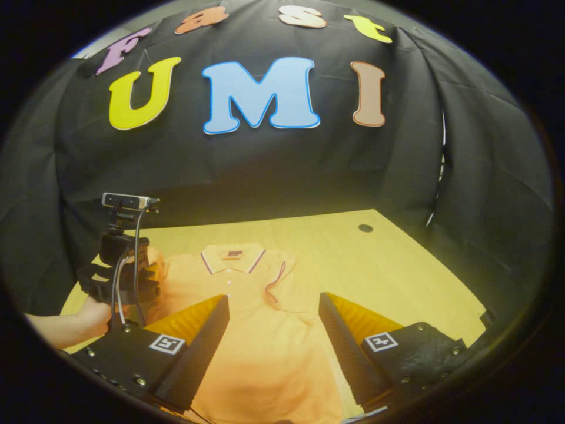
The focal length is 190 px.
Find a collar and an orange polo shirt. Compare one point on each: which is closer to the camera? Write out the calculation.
Collar: pixel (223, 257), depth: about 48.7 cm
Orange polo shirt: pixel (265, 342), depth: about 26.4 cm
Comparison: 26.4 < 48.7
Answer: orange polo shirt
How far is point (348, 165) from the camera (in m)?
0.610
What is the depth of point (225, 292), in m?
0.378
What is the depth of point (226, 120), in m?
0.471
